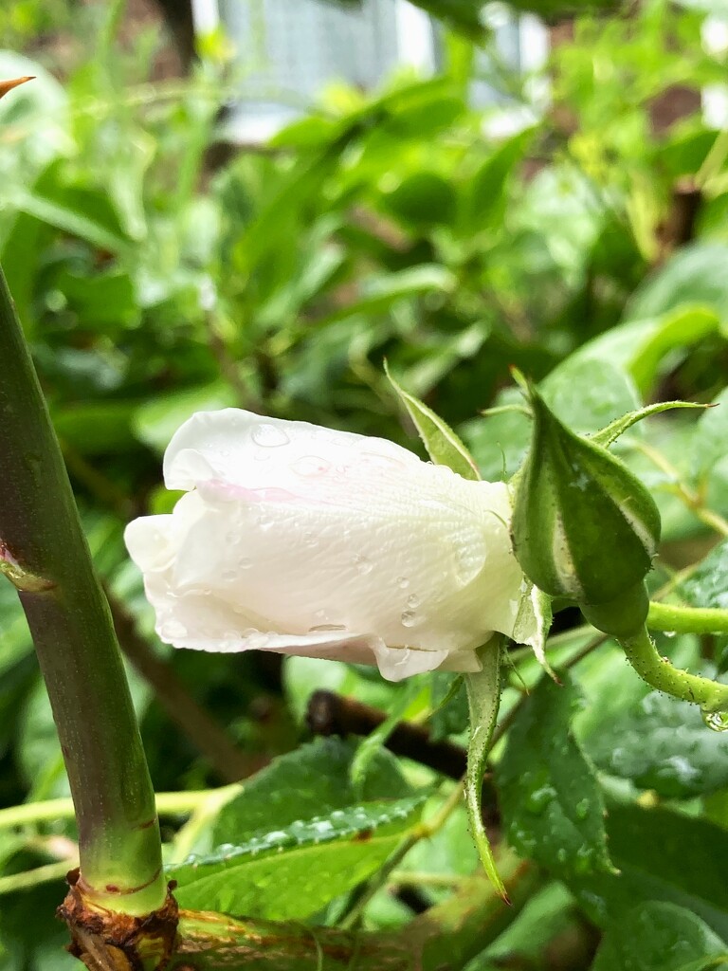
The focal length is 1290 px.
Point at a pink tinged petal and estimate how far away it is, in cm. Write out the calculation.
Location: (325, 549)
Opposite edges: (130, 525), (520, 583)
Size in the image = sqrt((520 - 130)^2 + (583 - 525)^2) = 394 px
Real size: about 4.1 cm
Depth = focal length * real size / size in the image = 1290 * 4.1 / 394 = 13.4 cm
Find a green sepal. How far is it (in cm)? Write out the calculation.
Location: (481, 745)
Opposite edges: (492, 637), (503, 899)
Size in the image = sqrt((503 - 492)^2 + (899 - 637)^2) = 262 px
Real size: about 2.7 cm
Depth = focal length * real size / size in the image = 1290 * 2.7 / 262 = 13.3 cm
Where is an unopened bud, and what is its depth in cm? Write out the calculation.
Location: (584, 524)
Opposite edges: (530, 389), (627, 632)
Size in the image = sqrt((627 - 530)^2 + (632 - 389)^2) = 262 px
Real size: about 2.5 cm
Depth = focal length * real size / size in the image = 1290 * 2.5 / 262 = 12.3 cm
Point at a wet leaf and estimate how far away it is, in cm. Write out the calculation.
Location: (297, 862)
Opposite edges: (178, 901), (417, 817)
Size in the image = sqrt((417 - 178)^2 + (901 - 817)^2) = 253 px
Real size: about 2.9 cm
Depth = focal length * real size / size in the image = 1290 * 2.9 / 253 = 14.8 cm
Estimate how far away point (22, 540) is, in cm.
12.2
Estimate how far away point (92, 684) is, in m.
0.126
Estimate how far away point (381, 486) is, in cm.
13.6
